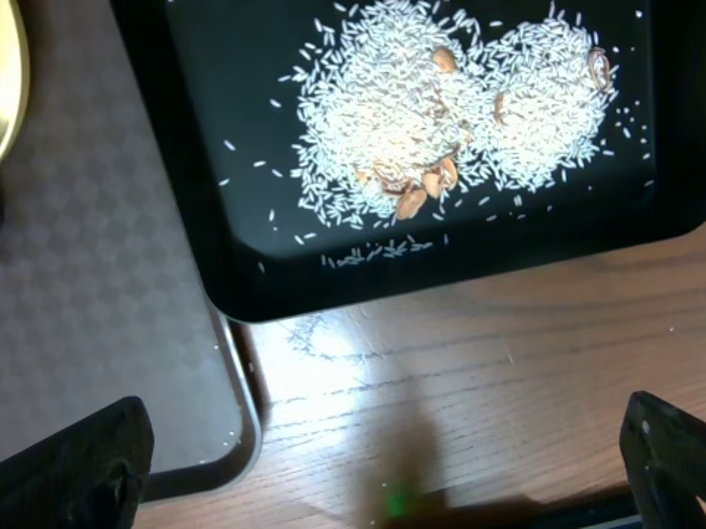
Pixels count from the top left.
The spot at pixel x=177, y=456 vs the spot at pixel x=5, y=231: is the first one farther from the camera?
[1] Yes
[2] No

1

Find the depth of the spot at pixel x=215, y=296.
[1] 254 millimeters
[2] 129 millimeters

1

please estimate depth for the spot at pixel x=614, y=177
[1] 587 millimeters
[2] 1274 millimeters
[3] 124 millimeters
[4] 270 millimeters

4

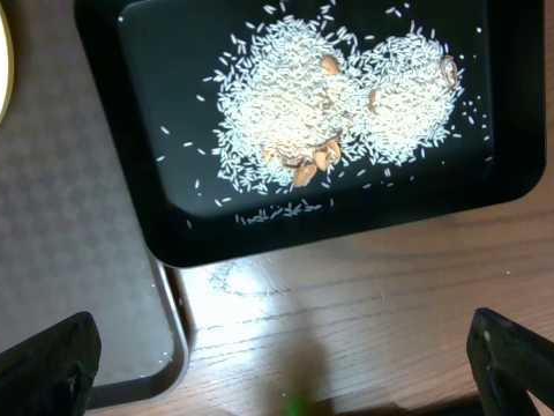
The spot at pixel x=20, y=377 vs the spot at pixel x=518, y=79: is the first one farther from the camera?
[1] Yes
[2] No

2

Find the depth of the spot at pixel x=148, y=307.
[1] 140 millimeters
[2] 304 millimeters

2

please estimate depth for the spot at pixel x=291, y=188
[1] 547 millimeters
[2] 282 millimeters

2

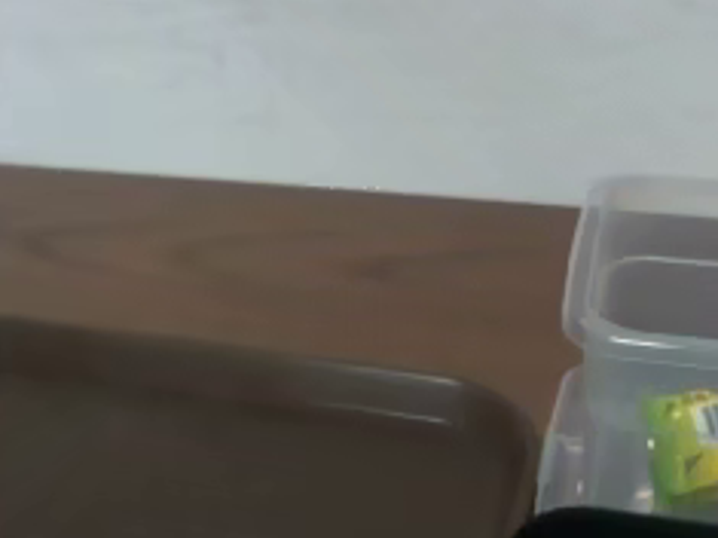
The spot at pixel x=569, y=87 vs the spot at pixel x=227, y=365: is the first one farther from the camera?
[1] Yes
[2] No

1

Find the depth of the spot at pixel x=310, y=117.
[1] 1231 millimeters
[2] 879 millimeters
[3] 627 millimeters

3

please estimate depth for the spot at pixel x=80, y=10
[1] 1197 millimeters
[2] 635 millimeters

2

